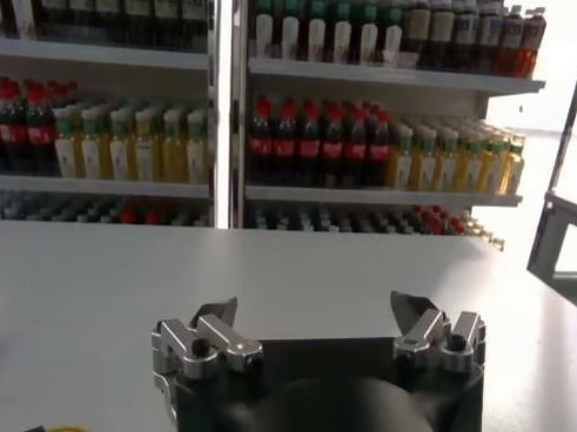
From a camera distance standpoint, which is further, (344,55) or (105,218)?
(105,218)

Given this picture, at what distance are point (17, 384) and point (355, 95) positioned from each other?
53.06 inches

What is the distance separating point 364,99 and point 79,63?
1.010 metres

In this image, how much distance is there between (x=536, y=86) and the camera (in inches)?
44.30

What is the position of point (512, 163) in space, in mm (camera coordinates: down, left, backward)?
(-165, -708, -1176)

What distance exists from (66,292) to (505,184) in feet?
4.029

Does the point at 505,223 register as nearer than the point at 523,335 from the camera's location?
No

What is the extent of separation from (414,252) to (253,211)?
0.867 m

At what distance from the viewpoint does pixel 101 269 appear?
49.1cm

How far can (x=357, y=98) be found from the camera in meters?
1.435

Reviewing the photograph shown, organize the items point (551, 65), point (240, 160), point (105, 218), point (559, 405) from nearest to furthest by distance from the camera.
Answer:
1. point (559, 405)
2. point (240, 160)
3. point (105, 218)
4. point (551, 65)

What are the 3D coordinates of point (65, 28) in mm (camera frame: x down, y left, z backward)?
(-503, 598, -1056)

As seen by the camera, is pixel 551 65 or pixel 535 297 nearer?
pixel 535 297

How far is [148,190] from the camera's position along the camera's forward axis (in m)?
1.146

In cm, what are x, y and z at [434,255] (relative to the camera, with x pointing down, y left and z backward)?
(6.1, -22.7, -58.8)

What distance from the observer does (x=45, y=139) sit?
111.1 centimetres

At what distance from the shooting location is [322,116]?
3.814ft

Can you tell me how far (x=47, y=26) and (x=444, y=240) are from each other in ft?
3.731

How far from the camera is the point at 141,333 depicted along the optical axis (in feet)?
1.234

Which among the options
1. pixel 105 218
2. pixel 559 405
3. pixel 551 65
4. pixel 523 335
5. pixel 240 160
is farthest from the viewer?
pixel 551 65

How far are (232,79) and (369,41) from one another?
418 mm

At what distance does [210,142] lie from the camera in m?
1.013

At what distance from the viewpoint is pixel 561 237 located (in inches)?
40.98
